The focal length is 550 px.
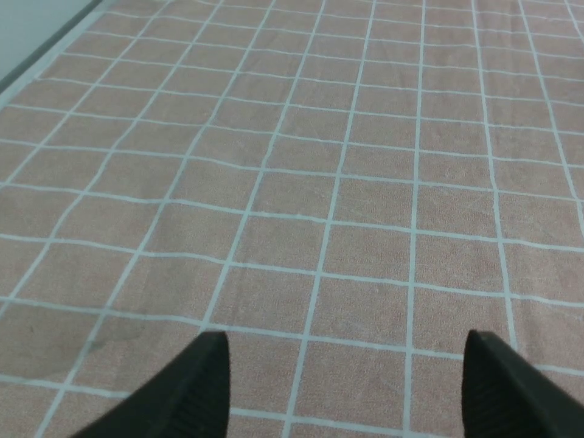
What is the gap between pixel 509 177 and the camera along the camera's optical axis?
1.106 ft

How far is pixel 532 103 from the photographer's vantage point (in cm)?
40.5

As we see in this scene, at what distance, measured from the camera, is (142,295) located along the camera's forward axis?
0.268m

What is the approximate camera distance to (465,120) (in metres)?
0.386

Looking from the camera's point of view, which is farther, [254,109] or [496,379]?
[254,109]

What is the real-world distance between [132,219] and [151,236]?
18 millimetres

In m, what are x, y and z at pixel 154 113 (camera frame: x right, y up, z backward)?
(-0.095, 0.073, -0.391)

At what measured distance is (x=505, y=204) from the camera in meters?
0.318

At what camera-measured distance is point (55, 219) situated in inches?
12.16

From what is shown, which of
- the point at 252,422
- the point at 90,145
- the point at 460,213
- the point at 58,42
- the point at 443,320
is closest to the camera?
the point at 252,422

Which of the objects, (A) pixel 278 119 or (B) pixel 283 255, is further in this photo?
(A) pixel 278 119

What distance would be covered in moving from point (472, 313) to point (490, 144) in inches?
5.94

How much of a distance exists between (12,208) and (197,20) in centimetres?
26.8

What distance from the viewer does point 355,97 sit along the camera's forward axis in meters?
0.408

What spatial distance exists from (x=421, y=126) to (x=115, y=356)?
24.9 cm

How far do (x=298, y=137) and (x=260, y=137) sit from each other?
2.6cm

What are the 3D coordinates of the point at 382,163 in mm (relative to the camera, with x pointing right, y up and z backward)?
(58, 36, -347)

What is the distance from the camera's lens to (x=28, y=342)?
249 mm

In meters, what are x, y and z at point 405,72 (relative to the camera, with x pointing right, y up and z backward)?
(0.091, 0.118, -0.440)

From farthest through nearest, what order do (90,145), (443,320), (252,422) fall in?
1. (90,145)
2. (443,320)
3. (252,422)

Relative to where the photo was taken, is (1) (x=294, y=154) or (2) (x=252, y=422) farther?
(1) (x=294, y=154)

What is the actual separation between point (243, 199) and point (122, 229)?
6.7cm

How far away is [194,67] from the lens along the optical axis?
44.1 centimetres
